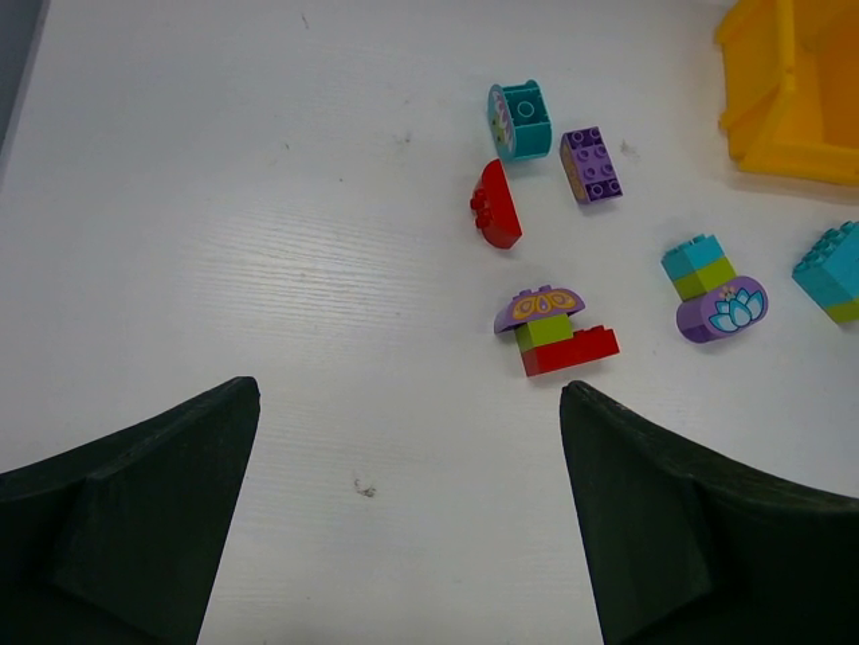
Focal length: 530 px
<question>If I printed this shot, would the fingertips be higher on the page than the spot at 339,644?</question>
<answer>Yes.</answer>
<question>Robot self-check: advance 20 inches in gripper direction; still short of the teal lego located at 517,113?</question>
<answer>No</answer>
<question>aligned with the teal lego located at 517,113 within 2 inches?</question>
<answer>No</answer>
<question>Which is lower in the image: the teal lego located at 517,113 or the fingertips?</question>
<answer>The fingertips are lower in the image.</answer>
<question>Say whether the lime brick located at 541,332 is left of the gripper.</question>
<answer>No</answer>
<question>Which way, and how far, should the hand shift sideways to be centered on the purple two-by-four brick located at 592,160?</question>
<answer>Centering the tool tip on the purple two-by-four brick located at 592,160 calls for a sideways translation of 5.5 inches to the right.</answer>
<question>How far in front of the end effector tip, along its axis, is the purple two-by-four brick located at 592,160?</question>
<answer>The gripper's remaining advance to be level with the purple two-by-four brick located at 592,160 is 11.5 inches.</answer>
